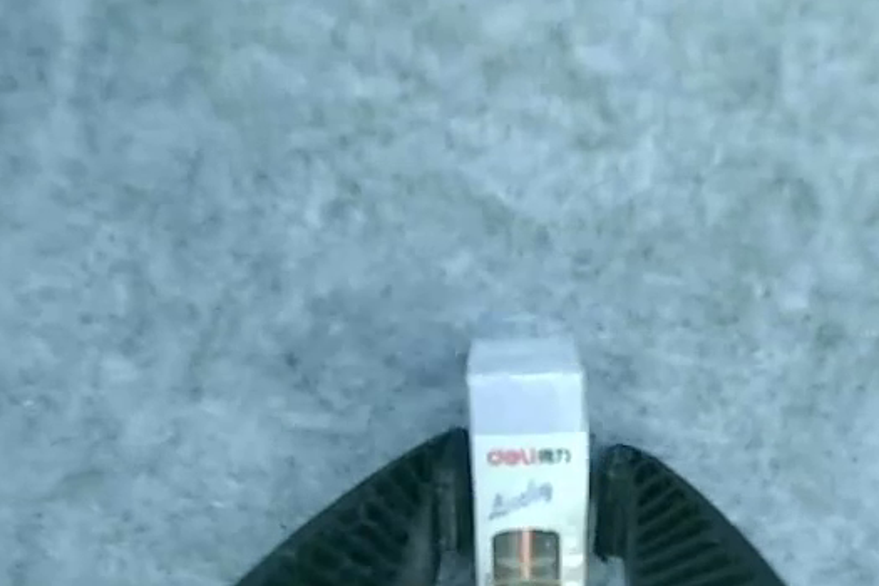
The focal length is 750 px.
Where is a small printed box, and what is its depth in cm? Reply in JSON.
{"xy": [526, 382], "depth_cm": 9.4}
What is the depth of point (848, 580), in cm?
12.0
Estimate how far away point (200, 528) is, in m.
0.122
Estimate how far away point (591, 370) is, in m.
0.110
